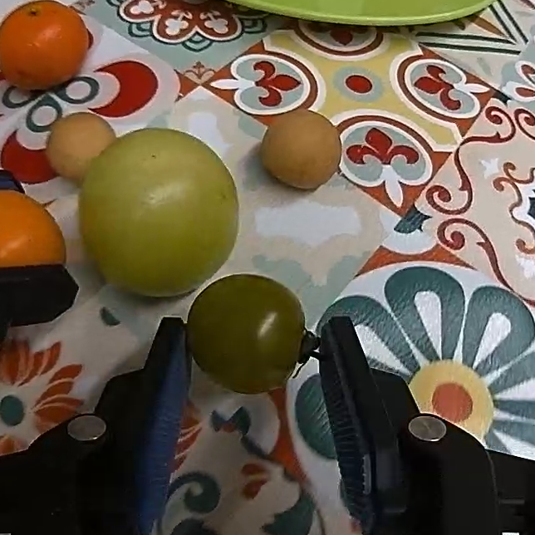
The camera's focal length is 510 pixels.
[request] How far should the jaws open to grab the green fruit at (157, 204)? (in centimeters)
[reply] About 4.4 cm.
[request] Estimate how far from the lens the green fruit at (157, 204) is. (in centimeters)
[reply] About 13.1 cm.
